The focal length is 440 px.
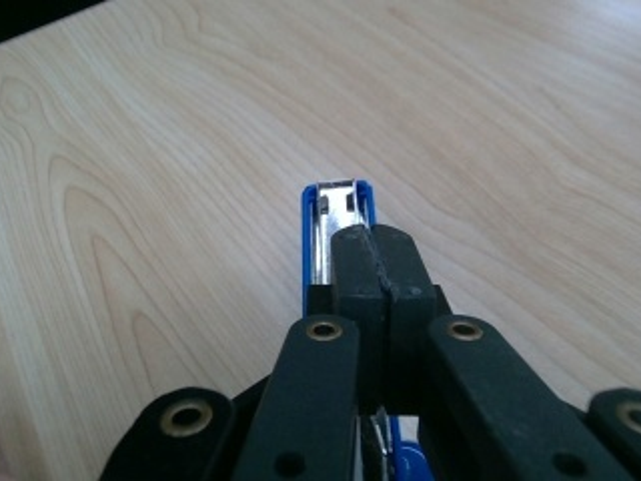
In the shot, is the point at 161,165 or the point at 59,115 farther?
the point at 59,115

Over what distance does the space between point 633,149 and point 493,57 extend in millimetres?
92

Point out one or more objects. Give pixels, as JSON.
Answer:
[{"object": "stapler", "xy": [335, 215]}]

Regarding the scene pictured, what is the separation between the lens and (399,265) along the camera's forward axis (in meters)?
0.087

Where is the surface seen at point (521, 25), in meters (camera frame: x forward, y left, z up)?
(0.262, -0.124, 0.133)

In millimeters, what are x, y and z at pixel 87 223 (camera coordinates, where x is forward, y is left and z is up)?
(206, 109, 8)

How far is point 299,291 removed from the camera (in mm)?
173

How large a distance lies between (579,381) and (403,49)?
0.203 metres

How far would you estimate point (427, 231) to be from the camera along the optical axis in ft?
0.602

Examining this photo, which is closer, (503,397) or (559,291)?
(503,397)

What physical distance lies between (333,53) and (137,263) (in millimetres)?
168

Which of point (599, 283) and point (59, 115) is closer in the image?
point (599, 283)

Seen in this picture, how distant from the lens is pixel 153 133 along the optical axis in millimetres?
239

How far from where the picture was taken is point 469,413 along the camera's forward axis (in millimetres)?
56

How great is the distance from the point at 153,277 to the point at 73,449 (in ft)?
0.222

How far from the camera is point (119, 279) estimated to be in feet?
0.612

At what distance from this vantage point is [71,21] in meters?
0.320

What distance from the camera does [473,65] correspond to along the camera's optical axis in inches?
9.62
